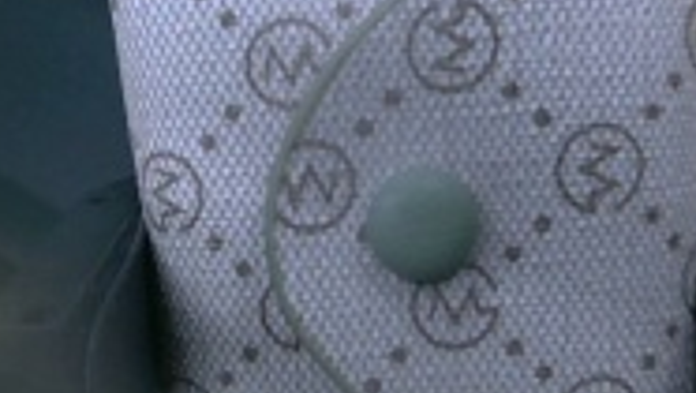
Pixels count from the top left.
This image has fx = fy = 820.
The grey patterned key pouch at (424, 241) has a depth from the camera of 7cm.
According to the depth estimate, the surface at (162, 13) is 7cm from the camera.
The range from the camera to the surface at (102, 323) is 7cm.
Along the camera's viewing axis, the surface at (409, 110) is 7cm out.
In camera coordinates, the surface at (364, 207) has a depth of 8cm.
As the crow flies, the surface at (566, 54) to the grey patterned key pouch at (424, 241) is 2cm.
